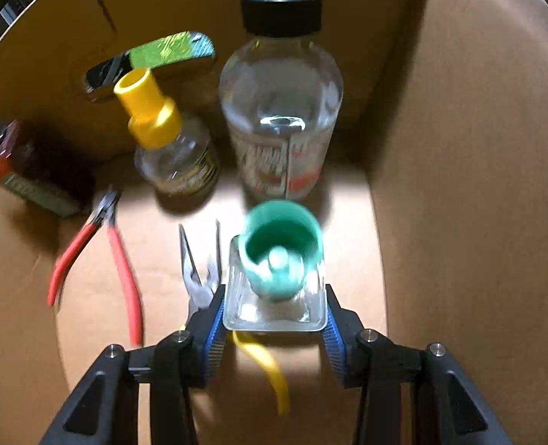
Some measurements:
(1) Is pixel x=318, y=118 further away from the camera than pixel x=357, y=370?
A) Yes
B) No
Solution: A
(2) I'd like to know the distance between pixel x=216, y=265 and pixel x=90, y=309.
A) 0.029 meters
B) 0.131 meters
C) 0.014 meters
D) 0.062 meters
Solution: B
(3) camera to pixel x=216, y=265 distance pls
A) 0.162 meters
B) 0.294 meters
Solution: A
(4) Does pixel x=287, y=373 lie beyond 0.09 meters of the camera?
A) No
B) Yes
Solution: B
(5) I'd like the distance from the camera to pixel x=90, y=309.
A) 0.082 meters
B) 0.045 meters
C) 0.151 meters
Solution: C
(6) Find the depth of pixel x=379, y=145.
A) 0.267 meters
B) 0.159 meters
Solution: B
